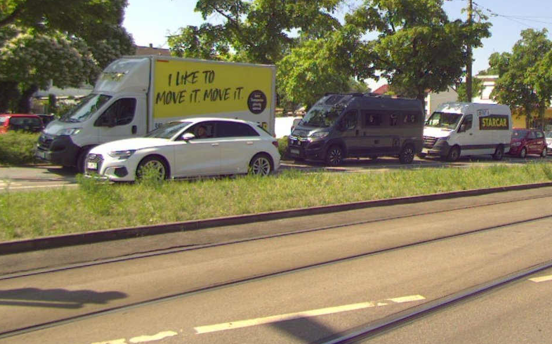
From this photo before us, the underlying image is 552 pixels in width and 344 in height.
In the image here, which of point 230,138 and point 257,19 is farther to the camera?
point 257,19

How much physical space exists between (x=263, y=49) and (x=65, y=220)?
16.4 m

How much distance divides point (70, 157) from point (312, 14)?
960 cm

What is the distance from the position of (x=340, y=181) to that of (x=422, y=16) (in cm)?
2131

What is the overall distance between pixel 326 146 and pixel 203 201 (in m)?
12.0

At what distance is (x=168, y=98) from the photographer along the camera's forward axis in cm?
1634

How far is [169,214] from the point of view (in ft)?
25.6

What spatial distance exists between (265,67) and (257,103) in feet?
3.60

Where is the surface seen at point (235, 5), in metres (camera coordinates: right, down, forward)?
(-1.44, -5.81, 20.93)

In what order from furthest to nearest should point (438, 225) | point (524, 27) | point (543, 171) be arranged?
point (524, 27)
point (543, 171)
point (438, 225)

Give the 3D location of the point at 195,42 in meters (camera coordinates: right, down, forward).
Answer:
(-2.90, -4.57, 21.42)

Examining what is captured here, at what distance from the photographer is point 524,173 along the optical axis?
1439 cm

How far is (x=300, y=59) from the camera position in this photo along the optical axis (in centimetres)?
5472

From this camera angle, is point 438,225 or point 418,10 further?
point 418,10

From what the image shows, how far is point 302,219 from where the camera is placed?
27.5ft

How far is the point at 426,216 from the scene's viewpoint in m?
8.77

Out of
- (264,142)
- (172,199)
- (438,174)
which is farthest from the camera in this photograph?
(264,142)

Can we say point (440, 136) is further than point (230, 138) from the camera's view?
Yes

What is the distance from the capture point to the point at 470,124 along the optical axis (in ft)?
83.3

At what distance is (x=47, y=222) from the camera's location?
7.04 m

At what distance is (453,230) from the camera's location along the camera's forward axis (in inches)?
304

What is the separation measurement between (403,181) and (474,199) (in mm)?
1517

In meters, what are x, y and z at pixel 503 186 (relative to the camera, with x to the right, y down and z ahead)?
(5.13, 0.33, 12.65)
